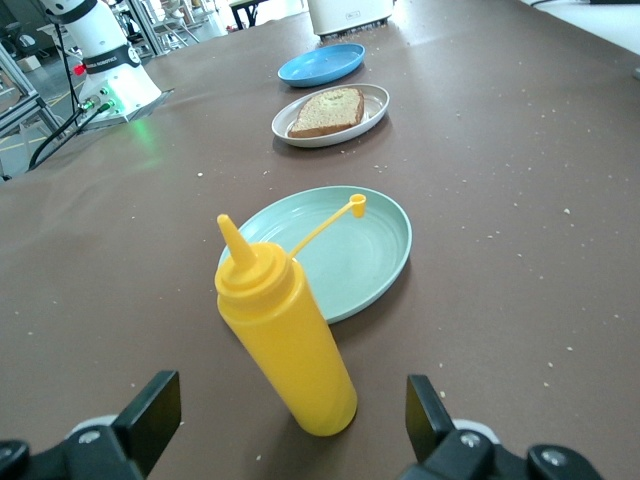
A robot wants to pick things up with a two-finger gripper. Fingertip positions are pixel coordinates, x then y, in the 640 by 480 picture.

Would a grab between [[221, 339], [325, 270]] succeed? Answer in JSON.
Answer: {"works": false, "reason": "misses"}

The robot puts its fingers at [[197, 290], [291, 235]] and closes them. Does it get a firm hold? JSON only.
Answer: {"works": true}

